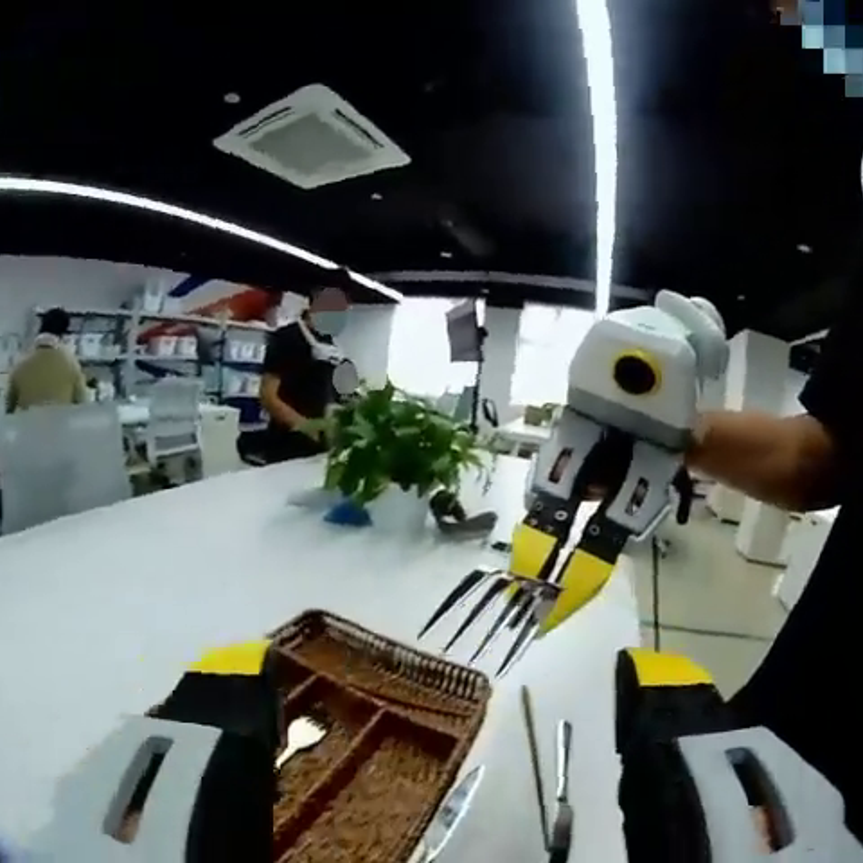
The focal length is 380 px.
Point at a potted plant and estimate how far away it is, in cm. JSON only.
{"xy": [398, 450], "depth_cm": 73.7}
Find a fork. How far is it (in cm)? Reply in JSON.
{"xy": [306, 732], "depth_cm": 29.2}
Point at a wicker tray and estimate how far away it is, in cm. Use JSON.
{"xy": [414, 736], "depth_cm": 30.7}
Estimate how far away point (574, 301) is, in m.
5.06
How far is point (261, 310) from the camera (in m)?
5.18
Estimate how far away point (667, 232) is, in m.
2.52
